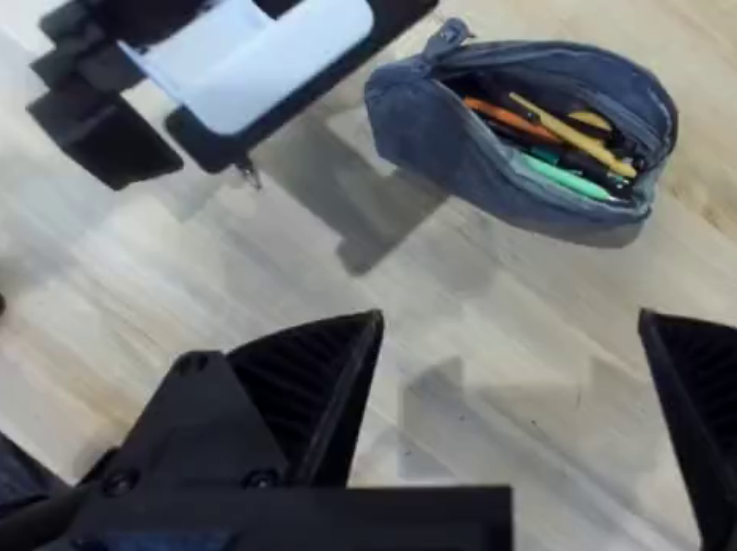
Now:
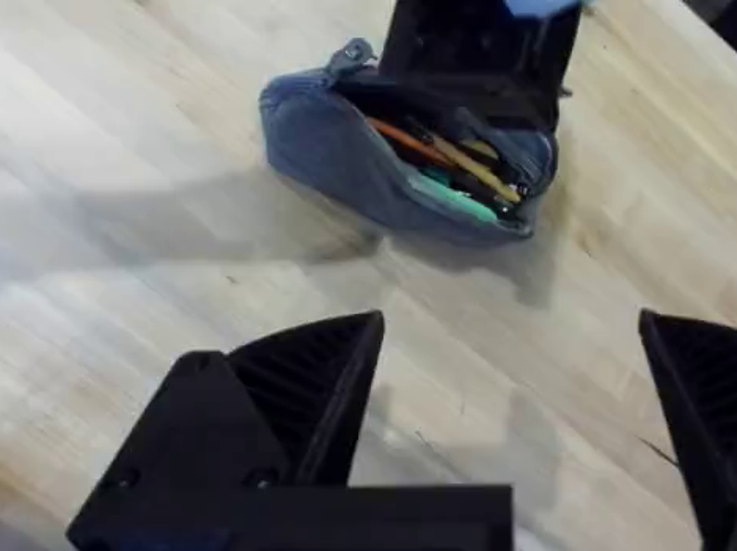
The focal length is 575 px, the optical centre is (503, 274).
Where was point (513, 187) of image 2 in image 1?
[627, 161]
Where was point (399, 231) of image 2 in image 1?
[507, 216]
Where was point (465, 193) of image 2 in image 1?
[576, 172]
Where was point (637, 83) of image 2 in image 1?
out of view
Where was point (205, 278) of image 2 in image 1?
[325, 271]
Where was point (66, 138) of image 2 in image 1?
hidden
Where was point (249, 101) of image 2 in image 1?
[356, 92]
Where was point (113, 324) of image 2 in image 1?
[249, 317]
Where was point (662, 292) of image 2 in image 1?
out of view
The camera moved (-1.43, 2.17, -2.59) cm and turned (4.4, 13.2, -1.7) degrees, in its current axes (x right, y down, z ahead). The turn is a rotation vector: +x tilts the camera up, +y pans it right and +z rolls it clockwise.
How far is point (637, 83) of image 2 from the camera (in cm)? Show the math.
Same point in image 1: out of view, so can't triangulate
Depth by eye ≈ 59.1 cm
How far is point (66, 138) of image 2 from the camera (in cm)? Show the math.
Same point in image 1: hidden, so can't triangulate
Depth by eye ≈ 41.7 cm
